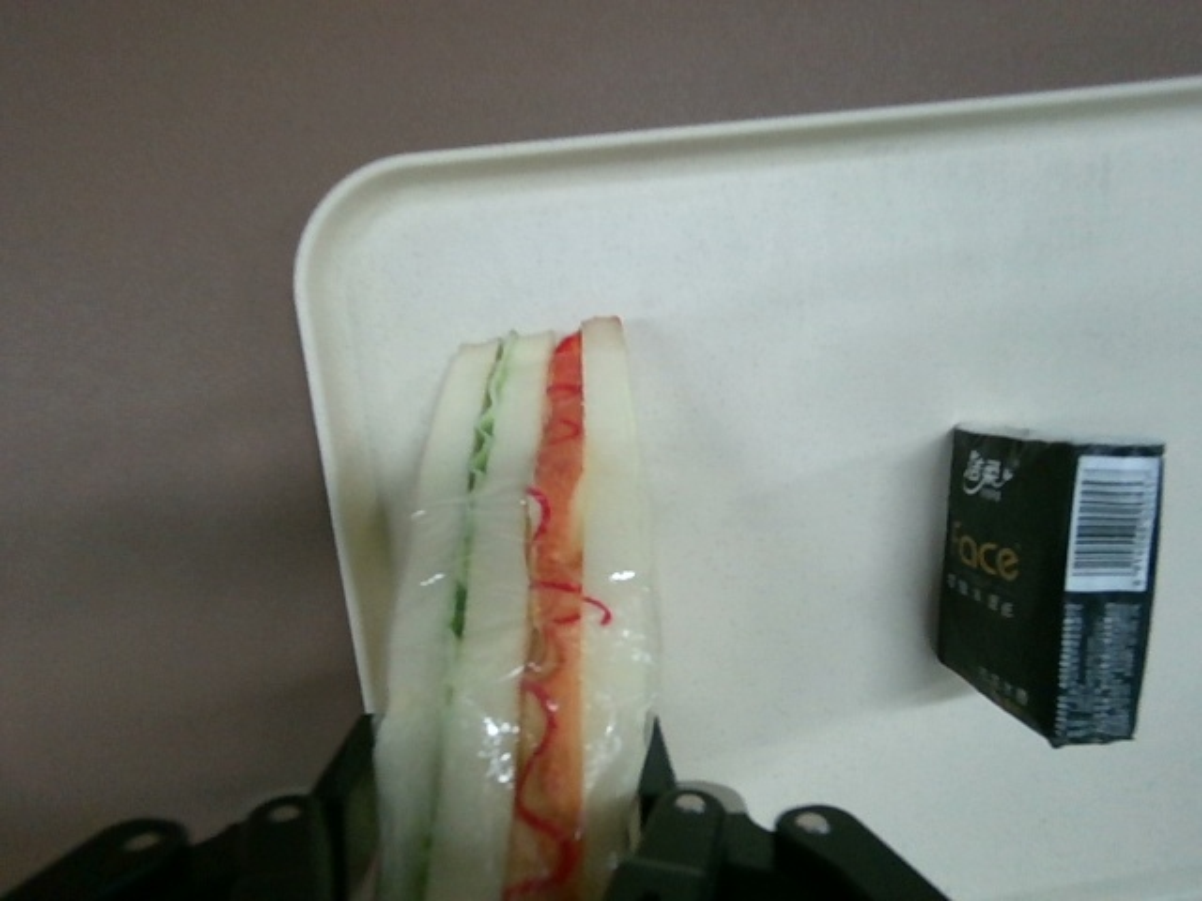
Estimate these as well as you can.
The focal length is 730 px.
### Given the location of the sandwich seen at (x=517, y=620), what camera-frame translation (left/right, up/down, forward/back) would bring the cream tray seen at (x=808, y=282) to it? (Unit: mm)
left: 76 mm, down: 81 mm and back: 83 mm

### Toward the cream tray seen at (x=808, y=282): must the small black box seen at (x=1050, y=584) shift left or right in the frame?
left

### Assess: is the small black box seen at (x=1050, y=584) too wide for a finger spread of 43 mm? Yes or no?
yes

### For the small black box seen at (x=1050, y=584) to reach the cream tray seen at (x=808, y=282), which vertical direction in the image does it need to move?
up

